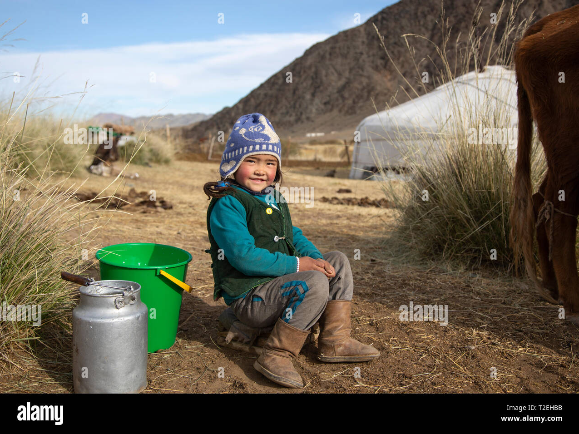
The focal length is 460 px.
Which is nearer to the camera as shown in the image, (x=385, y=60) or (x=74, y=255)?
(x=74, y=255)

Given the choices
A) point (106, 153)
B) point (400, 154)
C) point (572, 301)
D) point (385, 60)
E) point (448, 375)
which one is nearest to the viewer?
point (448, 375)

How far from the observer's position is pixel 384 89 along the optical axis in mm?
47057

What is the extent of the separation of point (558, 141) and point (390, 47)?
2013 inches

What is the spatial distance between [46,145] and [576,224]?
685 centimetres

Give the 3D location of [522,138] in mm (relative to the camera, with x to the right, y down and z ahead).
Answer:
(1594, -539, 3122)

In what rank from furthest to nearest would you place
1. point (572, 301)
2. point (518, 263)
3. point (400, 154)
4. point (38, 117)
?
point (38, 117), point (400, 154), point (518, 263), point (572, 301)

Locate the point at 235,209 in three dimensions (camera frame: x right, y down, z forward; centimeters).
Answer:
(-28, -4, 232)

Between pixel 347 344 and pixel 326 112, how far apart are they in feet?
161

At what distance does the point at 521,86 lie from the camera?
3.02 m

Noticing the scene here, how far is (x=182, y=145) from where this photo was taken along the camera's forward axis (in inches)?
671

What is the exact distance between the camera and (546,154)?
2.87m

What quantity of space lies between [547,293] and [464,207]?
41.1 inches

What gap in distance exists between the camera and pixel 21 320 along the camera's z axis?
2.22m

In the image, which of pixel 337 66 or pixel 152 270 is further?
pixel 337 66

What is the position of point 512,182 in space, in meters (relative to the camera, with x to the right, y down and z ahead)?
(1.83, -0.29, 3.75)

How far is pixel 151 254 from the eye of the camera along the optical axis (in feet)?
8.91

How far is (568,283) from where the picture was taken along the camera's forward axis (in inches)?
112

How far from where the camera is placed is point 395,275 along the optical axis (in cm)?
389

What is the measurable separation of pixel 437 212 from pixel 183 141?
15407 millimetres

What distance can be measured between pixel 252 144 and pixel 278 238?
1.72ft

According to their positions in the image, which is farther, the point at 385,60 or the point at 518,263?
the point at 385,60

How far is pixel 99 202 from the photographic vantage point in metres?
6.26
